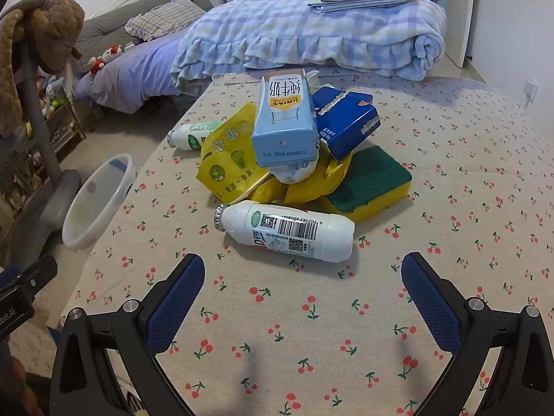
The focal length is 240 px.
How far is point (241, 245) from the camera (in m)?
0.204
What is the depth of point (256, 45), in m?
0.429
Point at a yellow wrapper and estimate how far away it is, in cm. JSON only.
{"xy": [229, 171], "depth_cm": 21.8}
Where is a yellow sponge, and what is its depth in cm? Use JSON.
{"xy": [376, 181], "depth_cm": 21.1}
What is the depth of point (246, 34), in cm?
44.7
